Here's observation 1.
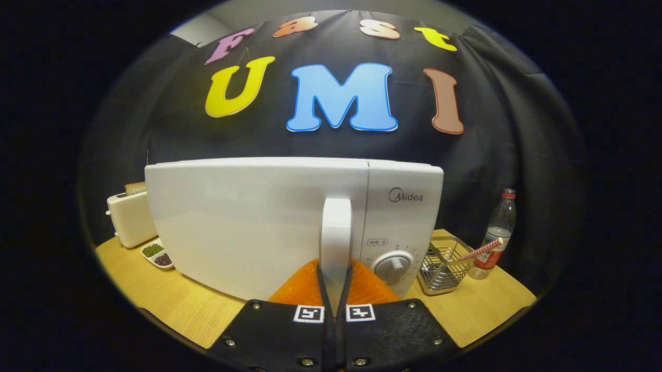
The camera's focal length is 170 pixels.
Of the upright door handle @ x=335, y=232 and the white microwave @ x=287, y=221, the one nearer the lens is the upright door handle.
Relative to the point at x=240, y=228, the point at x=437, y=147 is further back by 31.5 centimetres.
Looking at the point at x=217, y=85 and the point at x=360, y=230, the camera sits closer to the point at x=360, y=230.
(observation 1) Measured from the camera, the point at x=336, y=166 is 13.0 centimetres away.
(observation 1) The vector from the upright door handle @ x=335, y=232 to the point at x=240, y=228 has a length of 9.3 centimetres.
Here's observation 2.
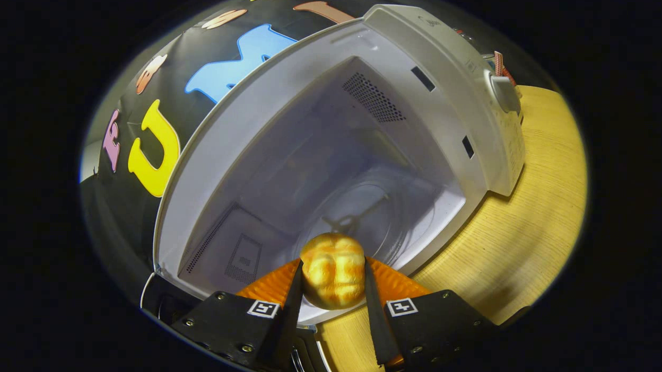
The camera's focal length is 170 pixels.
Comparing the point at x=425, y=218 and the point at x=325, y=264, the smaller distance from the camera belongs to the point at x=325, y=264.
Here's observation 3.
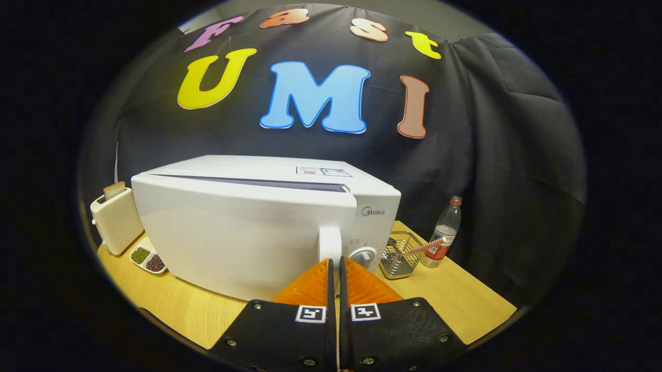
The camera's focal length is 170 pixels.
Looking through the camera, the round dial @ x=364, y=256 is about 20.9 centimetres away.
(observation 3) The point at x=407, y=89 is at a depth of 51.0 centimetres.
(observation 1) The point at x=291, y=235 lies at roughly 14.0 centimetres from the camera.
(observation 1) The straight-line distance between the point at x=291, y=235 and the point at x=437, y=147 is 51.9 centimetres.
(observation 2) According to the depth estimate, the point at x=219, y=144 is 7.8 centimetres from the camera.
